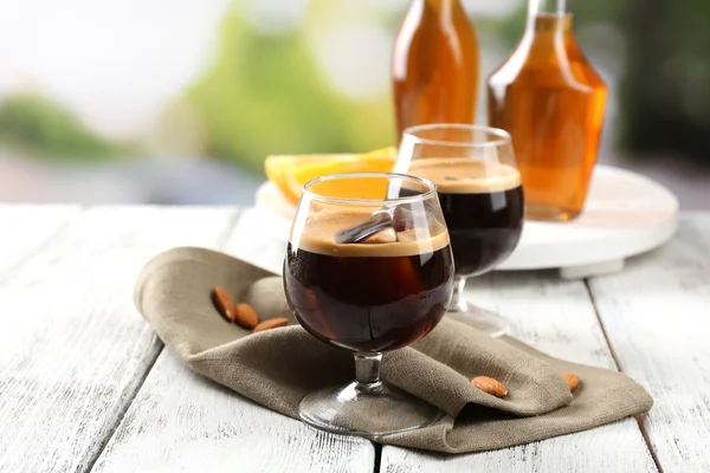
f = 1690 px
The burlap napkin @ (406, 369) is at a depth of 84.0 cm.
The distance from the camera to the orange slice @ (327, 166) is 110.3 cm.
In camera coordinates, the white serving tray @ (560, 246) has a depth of 103.7 cm.
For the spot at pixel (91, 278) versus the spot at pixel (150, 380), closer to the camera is the spot at pixel (150, 380).
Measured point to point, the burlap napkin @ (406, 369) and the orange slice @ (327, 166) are 29.0 cm apart.
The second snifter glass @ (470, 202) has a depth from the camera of 93.1 cm.
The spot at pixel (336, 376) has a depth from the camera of 86.9 cm.
